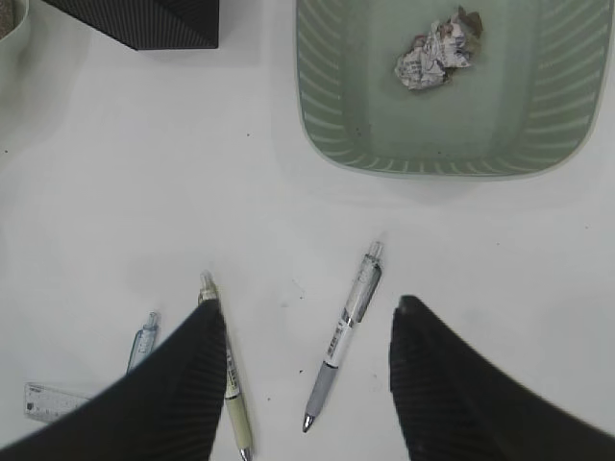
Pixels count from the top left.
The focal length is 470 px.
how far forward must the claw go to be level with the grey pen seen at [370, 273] ~18.5 cm
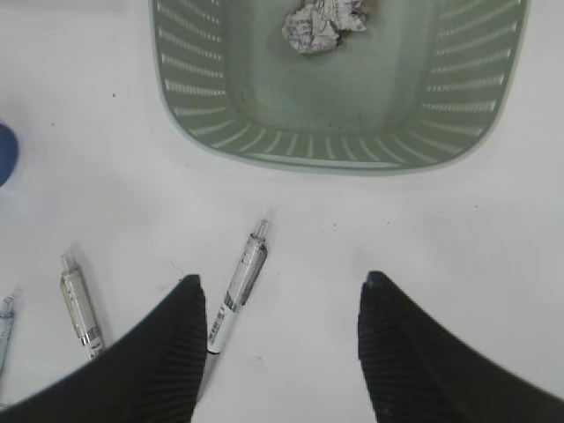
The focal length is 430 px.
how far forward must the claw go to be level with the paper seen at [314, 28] ~16.3 cm
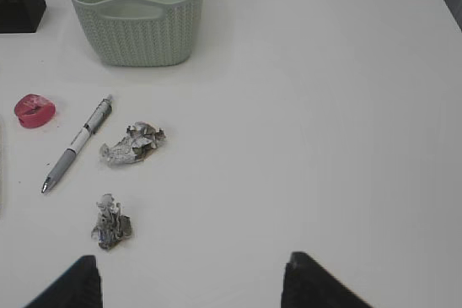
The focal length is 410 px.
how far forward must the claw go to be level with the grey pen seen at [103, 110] ~36.7 cm
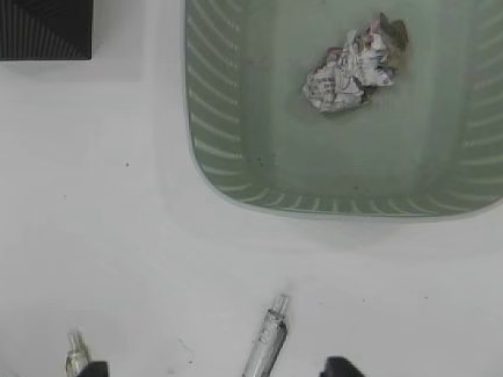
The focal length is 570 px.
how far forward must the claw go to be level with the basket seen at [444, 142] ~20.8 cm
